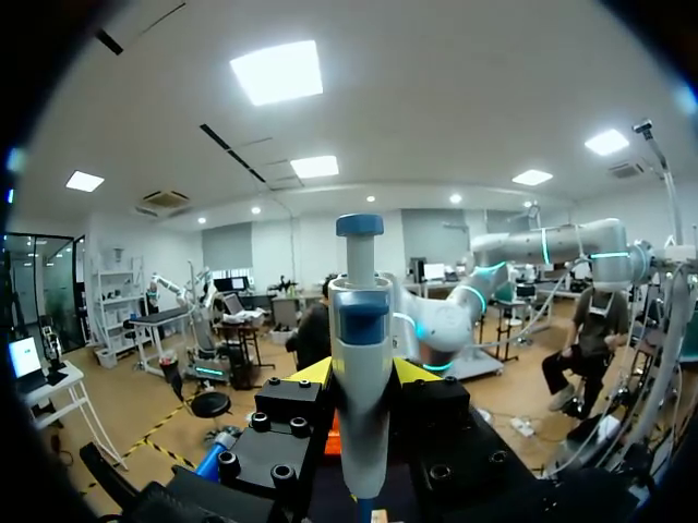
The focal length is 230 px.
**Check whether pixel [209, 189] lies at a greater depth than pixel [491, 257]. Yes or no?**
Yes.

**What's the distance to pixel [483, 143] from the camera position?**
Approximately 224 cm.

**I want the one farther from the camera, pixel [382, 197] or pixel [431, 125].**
Pixel [382, 197].

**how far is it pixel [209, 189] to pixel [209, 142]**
Approximately 145 cm.

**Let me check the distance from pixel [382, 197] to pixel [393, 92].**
Approximately 293 cm.

